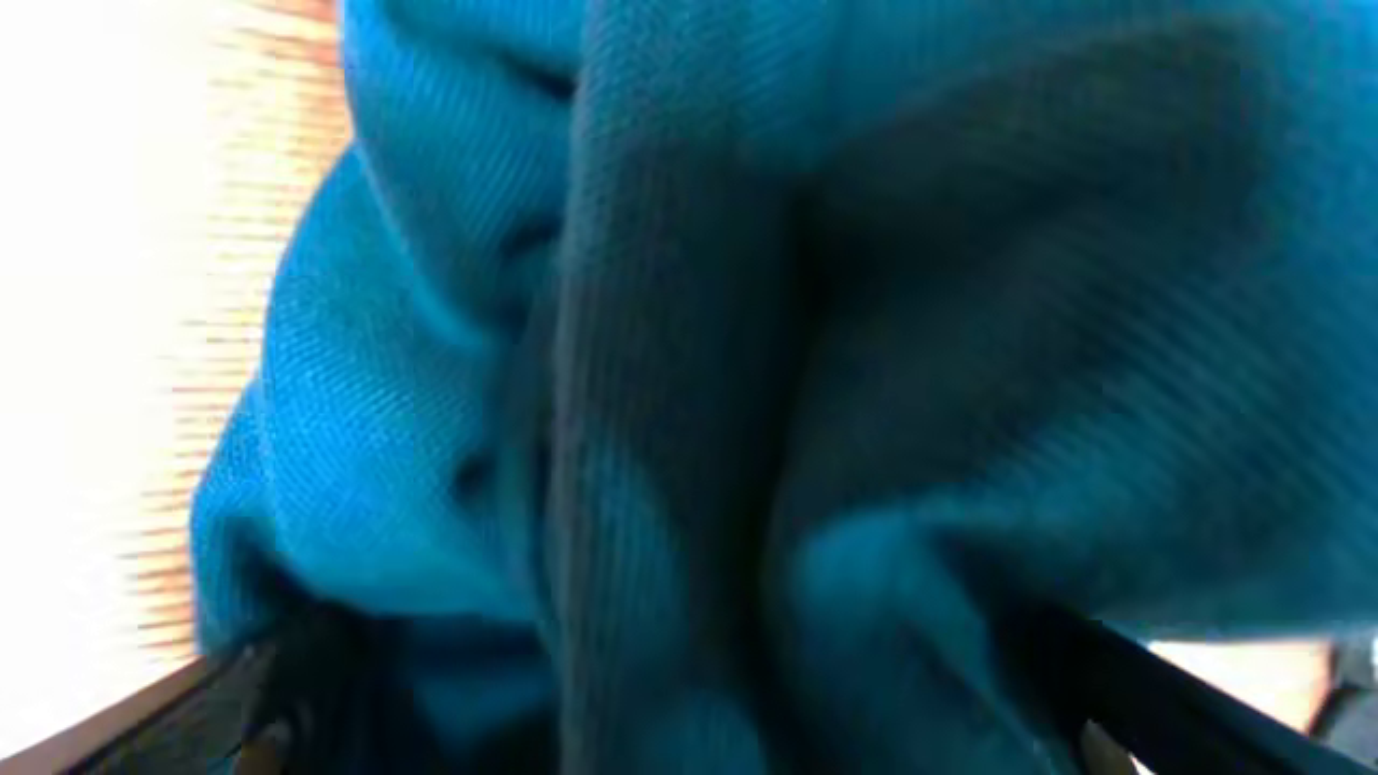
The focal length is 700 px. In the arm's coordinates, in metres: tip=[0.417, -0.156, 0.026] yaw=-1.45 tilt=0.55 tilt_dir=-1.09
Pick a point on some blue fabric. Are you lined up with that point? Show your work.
Blue fabric: pixel (821, 341)
Where the gripper would land: (682, 636)
Gap right in the image: about 0.020 m
Gap up in the image: about 0.040 m
Image right, in the arm's axes = (cos(yaw), sin(yaw)) = (cos(-1.45), sin(-1.45)) = (0.121, -0.993)
Image up, in the arm's axes = (-sin(yaw), cos(yaw)) = (0.993, 0.121)
Move = gap right * image right + gap up * image up = 0.020 * (0.121, -0.993) + 0.040 * (0.993, 0.121) = (0.042, -0.015) m
Target = tip + move = (0.417, -0.156) + (0.042, -0.015) = (0.459, -0.171) m
Distance to move = sqrt(0.042^2 + (-0.015)^2) = 0.045 m
Lined up (within 0.02 m)? 0.045 >= 0.02, so no
